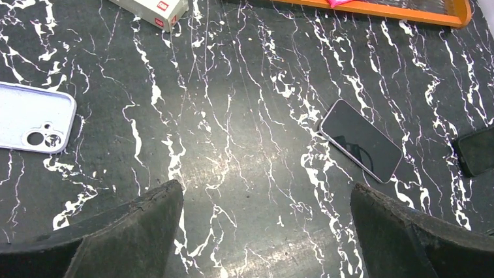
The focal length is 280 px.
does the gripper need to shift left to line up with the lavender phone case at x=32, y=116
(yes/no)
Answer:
yes
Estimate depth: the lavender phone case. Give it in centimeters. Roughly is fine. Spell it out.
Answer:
thirty-three centimetres
